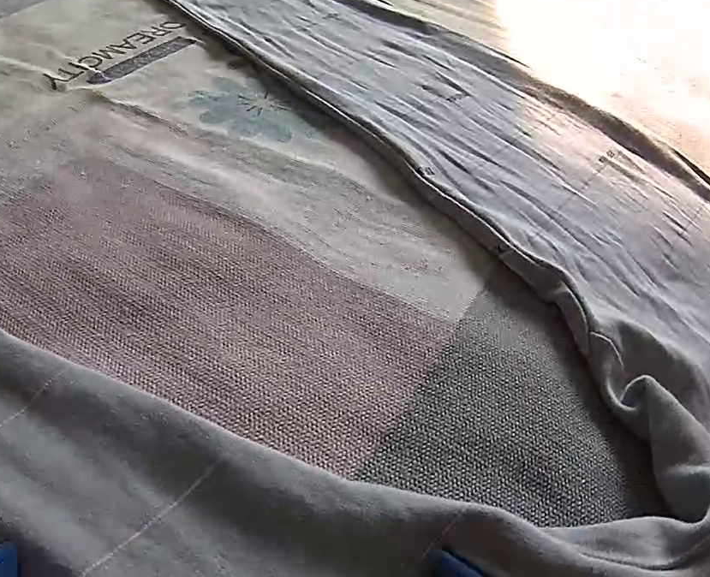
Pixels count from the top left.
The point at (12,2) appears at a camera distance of 38.4 cm.
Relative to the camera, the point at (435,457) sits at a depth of 17.4 cm.
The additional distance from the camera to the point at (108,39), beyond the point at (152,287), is 13.8 cm.
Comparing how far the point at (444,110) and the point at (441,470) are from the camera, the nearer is the point at (441,470).
